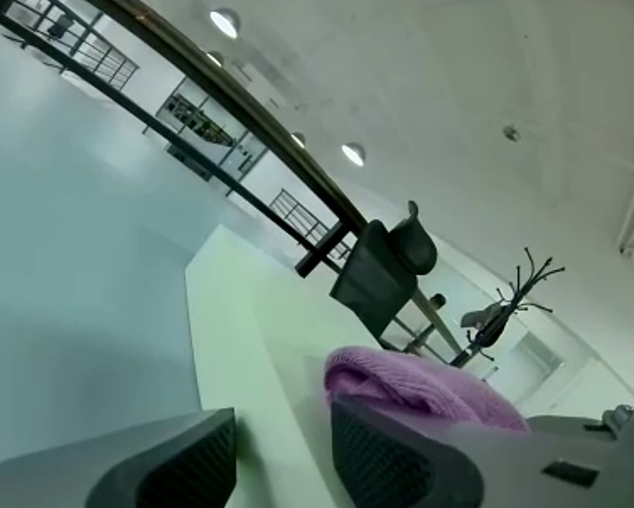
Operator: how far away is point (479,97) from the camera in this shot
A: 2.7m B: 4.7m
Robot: A
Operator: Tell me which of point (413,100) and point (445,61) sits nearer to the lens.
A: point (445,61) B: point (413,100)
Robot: A
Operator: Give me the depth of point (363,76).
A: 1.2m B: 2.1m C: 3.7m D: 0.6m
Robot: C
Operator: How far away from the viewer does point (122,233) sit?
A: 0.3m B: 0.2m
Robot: B
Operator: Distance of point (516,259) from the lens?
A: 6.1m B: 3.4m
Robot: B
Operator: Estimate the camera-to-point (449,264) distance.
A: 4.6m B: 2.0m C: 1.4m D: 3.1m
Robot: A
